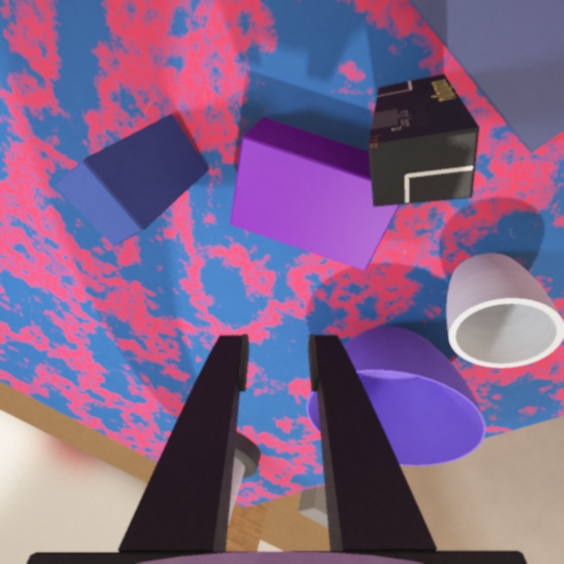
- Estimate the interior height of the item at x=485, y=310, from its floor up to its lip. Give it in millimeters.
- Approximately 39 millimeters
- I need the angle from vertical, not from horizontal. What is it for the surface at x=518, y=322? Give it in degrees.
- Approximately 7°
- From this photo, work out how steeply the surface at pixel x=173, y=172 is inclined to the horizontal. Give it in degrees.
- Approximately 90°
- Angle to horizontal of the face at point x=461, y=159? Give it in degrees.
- Approximately 0°
